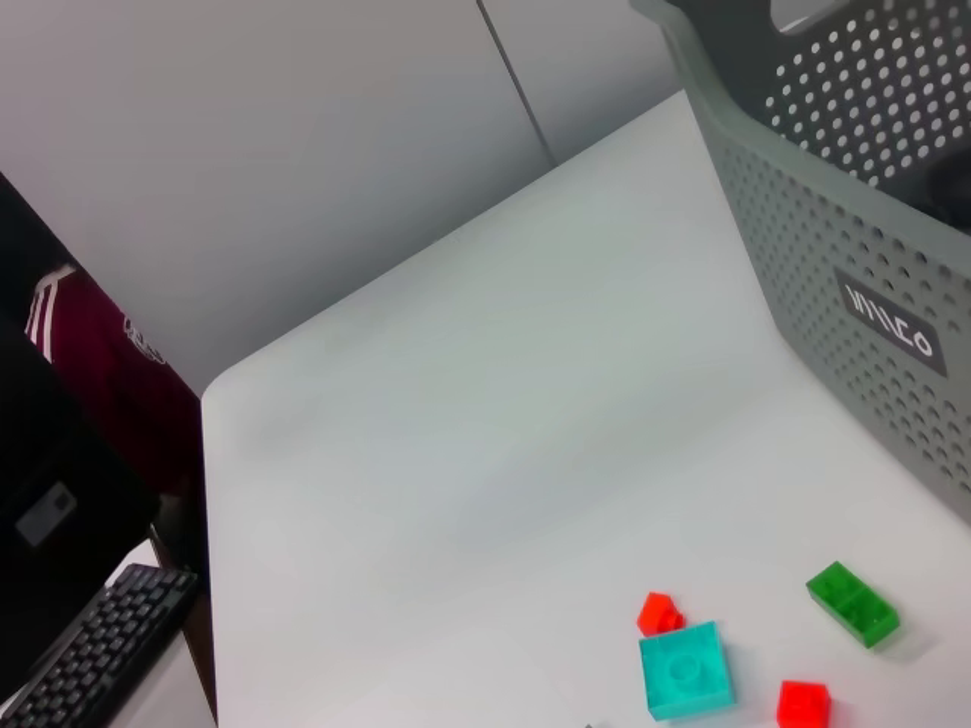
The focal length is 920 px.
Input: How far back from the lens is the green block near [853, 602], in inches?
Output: 13.4
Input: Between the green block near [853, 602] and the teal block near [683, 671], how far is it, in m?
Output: 0.068
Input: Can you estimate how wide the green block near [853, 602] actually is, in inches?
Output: 0.7
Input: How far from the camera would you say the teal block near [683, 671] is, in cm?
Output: 35.3
